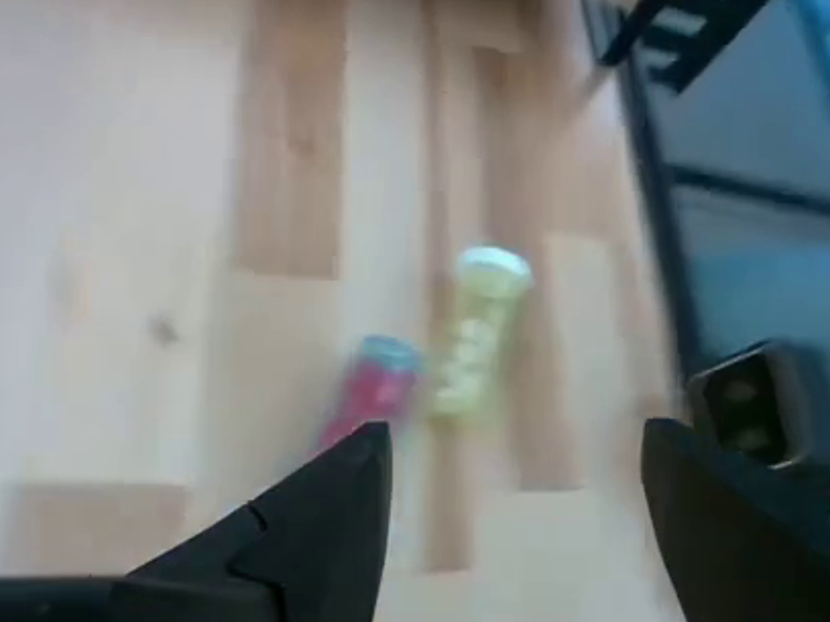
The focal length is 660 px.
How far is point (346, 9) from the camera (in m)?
0.292
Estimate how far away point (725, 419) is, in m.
0.245
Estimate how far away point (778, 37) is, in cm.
204.7
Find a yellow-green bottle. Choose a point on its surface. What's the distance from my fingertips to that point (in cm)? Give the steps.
Where the fingertips would meet: at (517, 451), depth ≈ 11.0 cm
Yellow-green bottle: at (493, 271), depth ≈ 23.7 cm
Ahead = object depth - fingertip depth = 23.7 - 11.0 = 12.7 cm
Right of the fingertips ≈ 0.3 cm
Down from the fingertips ≈ -4.2 cm
Total distance = sqrt(ahead^2 + right^2 + down^2) = sqrt(12.7^2 + 0.3^2 + (-4.2)^2) = 13.4 cm
